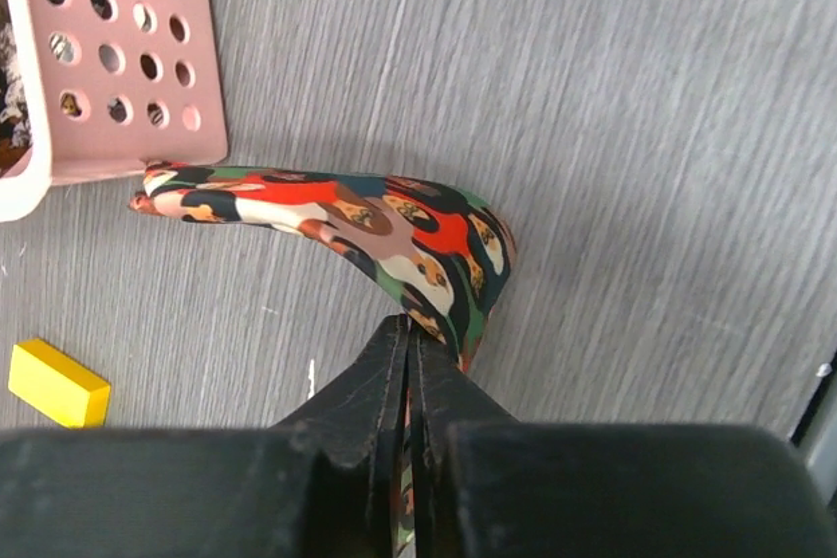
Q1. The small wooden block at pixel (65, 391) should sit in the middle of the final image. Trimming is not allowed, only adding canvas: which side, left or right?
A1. left

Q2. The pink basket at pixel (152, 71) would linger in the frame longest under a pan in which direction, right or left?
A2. left

